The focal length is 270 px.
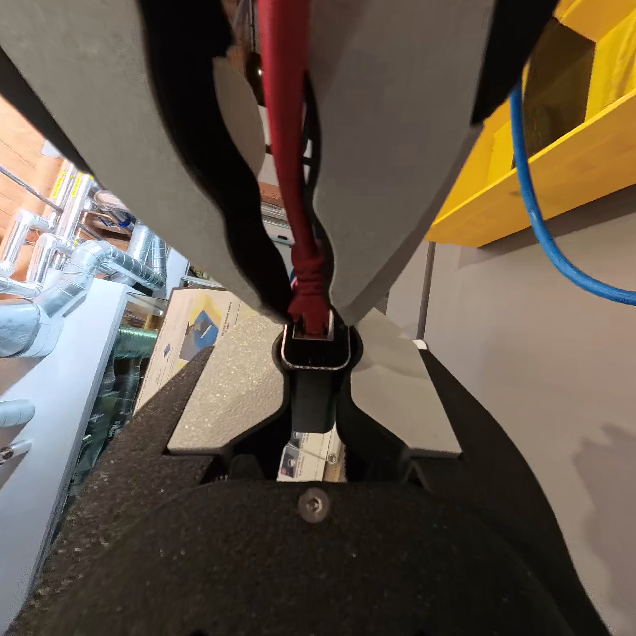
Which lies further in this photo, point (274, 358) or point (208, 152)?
point (274, 358)

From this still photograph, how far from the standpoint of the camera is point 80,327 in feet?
7.960

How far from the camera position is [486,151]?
1.341 feet

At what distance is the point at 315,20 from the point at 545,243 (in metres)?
0.158

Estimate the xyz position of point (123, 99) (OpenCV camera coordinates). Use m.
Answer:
(-0.029, -0.033, 0.040)

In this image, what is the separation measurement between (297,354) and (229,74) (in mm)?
70

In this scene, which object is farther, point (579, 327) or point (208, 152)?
point (579, 327)

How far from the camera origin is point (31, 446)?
7.333 feet

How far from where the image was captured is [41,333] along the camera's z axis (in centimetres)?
218.8

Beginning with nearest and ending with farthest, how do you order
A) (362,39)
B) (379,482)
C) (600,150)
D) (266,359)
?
(362,39) < (379,482) < (266,359) < (600,150)

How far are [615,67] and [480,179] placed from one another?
0.527ft

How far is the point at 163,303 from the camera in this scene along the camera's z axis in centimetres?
327.1

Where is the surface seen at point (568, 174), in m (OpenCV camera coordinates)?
(0.205, -0.117, 0.219)

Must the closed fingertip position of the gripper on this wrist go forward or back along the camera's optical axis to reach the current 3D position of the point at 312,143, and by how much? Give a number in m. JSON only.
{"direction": "back", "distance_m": 0.101}

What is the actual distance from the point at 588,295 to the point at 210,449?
0.328 metres

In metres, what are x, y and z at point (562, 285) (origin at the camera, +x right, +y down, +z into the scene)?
(0.243, -0.032, 0.265)

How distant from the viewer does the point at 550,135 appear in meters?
0.266

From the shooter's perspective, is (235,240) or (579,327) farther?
(579,327)

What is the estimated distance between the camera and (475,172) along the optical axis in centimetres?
40.5

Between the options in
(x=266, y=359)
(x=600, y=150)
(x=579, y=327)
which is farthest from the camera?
(x=579, y=327)

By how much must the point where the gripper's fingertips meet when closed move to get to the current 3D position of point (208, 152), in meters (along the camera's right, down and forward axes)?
(-0.019, -0.022, -0.095)

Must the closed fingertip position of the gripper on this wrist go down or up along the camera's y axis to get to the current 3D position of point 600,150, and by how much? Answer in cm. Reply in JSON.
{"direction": "up", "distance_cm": 11.2}

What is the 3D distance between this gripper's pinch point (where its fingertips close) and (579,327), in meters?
0.259

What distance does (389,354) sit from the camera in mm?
91

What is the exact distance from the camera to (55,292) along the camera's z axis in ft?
7.301

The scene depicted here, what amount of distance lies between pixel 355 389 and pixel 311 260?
0.039 meters

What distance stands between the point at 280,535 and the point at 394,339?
0.230 feet
